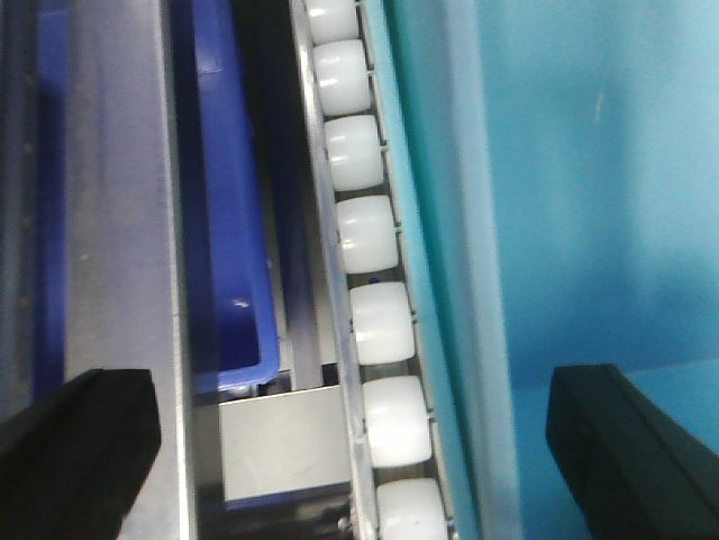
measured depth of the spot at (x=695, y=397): 8 inches
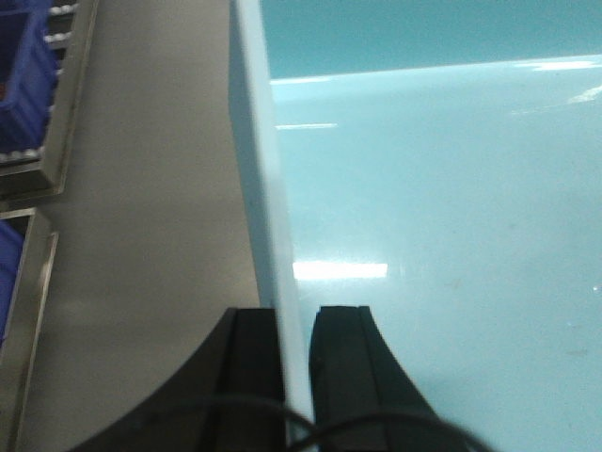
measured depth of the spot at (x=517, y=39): 9 inches
